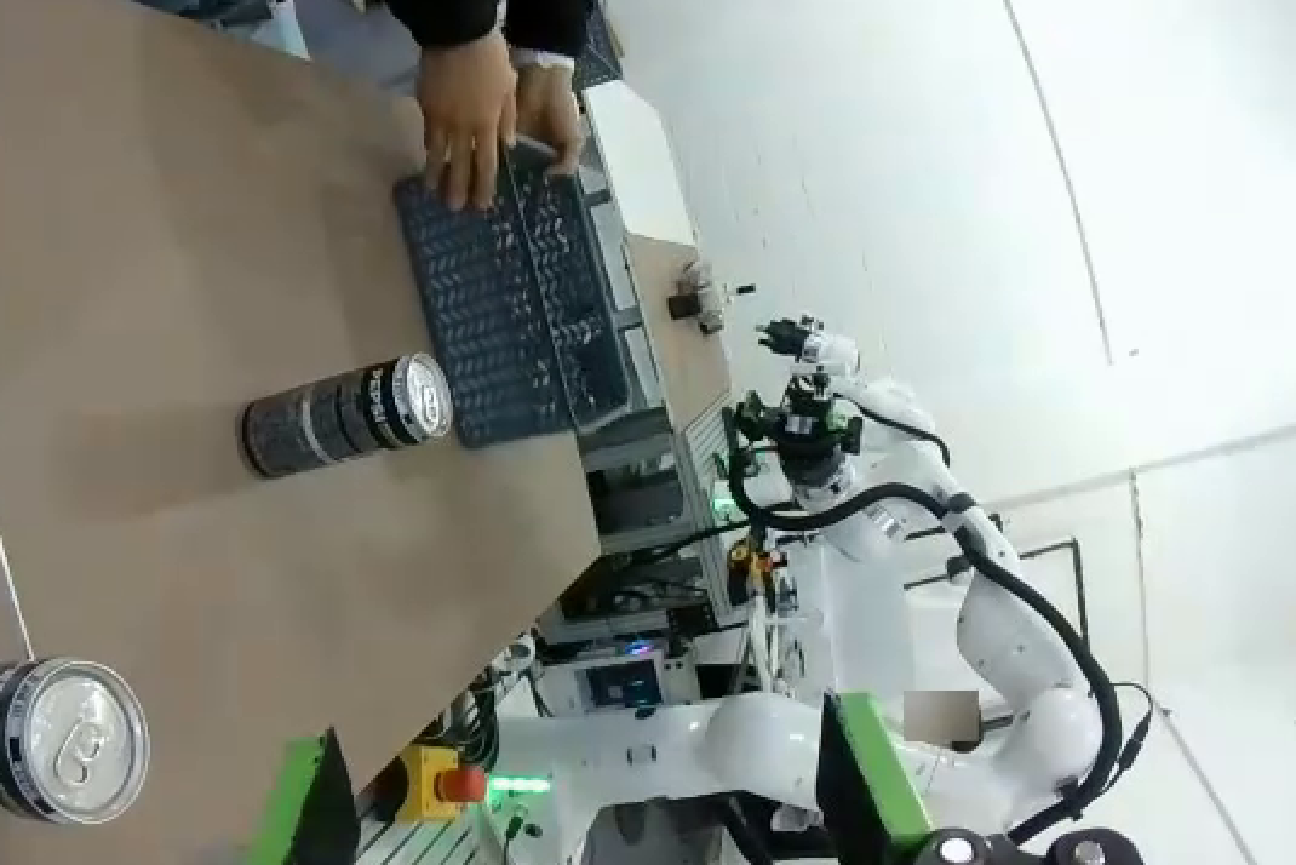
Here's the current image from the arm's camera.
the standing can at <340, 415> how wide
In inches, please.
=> 2.1 inches
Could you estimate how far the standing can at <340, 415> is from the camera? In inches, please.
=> 21.2 inches
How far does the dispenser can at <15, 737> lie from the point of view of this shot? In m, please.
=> 0.229 meters
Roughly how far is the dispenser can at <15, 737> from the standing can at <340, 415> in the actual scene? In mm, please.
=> 335 millimeters
